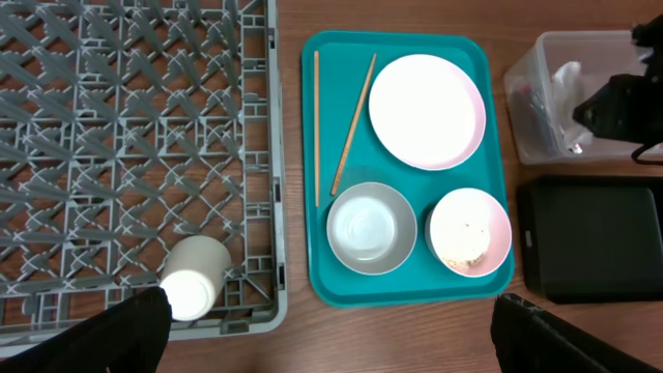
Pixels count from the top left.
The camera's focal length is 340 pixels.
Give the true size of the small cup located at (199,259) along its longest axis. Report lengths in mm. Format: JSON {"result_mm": 98}
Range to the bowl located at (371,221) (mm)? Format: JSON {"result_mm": 480}
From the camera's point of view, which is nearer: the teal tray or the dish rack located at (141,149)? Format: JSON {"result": "dish rack"}
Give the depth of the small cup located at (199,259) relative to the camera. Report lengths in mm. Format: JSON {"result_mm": 359}
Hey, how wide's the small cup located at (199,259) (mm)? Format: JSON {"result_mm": 62}
